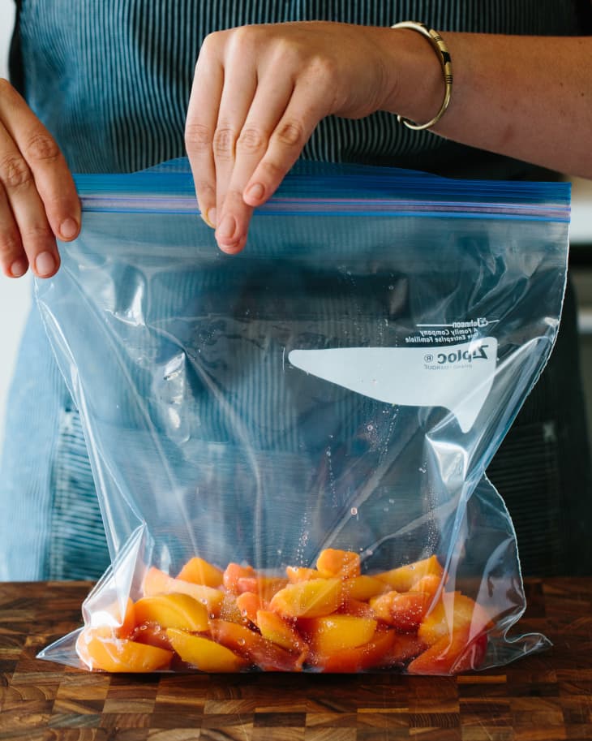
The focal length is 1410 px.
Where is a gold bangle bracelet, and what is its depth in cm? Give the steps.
Position in the image: (444, 64)
Edge pixels: (424, 23), (433, 125)
Span in the image = √((433 − 424)² + (125 − 23)²) = 102 px
Actual span ≈ 5.3 cm
Distance from the camera = focal length × actual span / span in the image = 1410 × 5.3 / 102 = 73.3 cm
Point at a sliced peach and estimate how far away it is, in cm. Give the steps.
Position in the image: (120, 653)
Edge pixels: (76, 646), (169, 662)
Span in the image = √((169 − 76)² + (662 − 646)²) = 94 px
Actual span ≈ 4.9 cm
Distance from the camera = focal length × actual span / span in the image = 1410 × 4.9 / 94 = 73.5 cm
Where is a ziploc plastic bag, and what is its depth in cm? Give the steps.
Position in the image: (304, 416)
Edge pixels: (215, 668), (393, 173)
Span in the image = √((393 − 215)² + (668 − 173)²) = 526 px
Actual span ≈ 27.6 cm
Distance from the camera = focal length × actual span / span in the image = 1410 × 27.6 / 526 = 74.0 cm
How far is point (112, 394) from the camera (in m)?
0.75
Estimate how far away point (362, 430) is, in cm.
74.1
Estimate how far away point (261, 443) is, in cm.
74.6
